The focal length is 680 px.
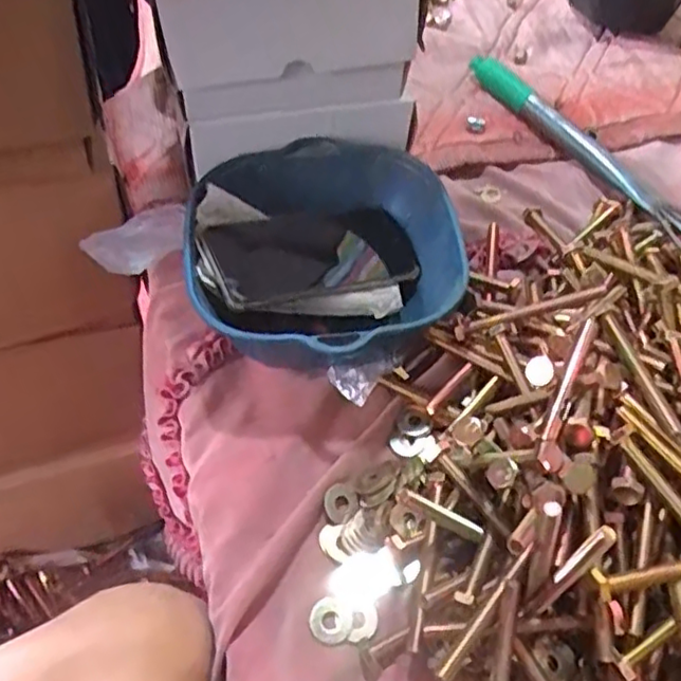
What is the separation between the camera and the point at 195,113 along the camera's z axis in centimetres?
48.0

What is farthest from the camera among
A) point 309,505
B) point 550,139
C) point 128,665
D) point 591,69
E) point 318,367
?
point 591,69

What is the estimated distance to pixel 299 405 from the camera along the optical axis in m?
0.469

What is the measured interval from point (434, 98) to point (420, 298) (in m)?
0.287

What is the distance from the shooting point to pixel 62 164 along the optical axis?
1.554ft

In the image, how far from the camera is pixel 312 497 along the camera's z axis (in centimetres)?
43.1

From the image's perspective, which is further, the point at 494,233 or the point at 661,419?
the point at 494,233

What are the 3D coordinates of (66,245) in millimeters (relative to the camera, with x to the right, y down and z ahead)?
(-229, -79, 571)

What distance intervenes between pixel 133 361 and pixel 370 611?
0.370 metres

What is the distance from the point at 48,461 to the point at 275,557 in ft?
1.296

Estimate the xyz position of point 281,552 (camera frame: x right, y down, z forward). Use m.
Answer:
(-0.036, 0.130, 0.418)

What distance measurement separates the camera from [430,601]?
14.91 inches

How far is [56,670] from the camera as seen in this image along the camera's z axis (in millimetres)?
348

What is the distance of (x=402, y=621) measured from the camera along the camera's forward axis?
1.291 feet

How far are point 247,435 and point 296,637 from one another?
132 millimetres

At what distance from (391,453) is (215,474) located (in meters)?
0.118

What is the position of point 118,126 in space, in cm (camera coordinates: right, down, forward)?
(-20.1, -19.4, 62.0)

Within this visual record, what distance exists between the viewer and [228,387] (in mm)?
493

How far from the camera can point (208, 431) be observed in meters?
0.469

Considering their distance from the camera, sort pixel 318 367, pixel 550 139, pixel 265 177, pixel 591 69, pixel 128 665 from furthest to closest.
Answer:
pixel 591 69
pixel 550 139
pixel 265 177
pixel 318 367
pixel 128 665

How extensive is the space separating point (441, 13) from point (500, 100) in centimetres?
18.3

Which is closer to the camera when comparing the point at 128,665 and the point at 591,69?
the point at 128,665

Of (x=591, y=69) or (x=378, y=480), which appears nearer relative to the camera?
(x=378, y=480)
